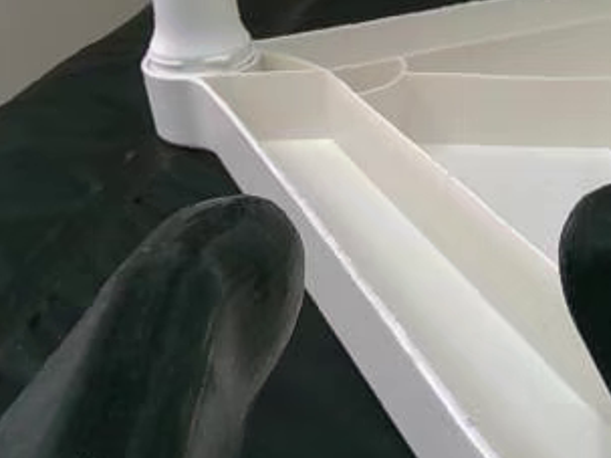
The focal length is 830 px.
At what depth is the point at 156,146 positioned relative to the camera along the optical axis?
1.220 feet

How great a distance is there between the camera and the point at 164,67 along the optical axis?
0.347 m

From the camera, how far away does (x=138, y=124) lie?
1.318ft

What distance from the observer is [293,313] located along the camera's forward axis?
0.333 feet

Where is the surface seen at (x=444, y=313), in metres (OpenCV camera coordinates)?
(0.040, 0.024, 0.235)

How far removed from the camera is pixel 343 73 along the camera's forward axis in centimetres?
34.7

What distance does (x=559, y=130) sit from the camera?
12.98 inches

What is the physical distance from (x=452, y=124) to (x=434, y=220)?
0.081 meters

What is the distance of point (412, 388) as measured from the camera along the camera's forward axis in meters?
0.192

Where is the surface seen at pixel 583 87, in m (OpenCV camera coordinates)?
(0.113, -0.057, 0.324)

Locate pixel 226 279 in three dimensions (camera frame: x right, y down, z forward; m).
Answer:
(-0.007, 0.005, 0.081)

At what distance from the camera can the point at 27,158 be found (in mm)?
388

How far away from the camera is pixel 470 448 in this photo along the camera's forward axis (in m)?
0.170

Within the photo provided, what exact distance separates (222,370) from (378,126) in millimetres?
245
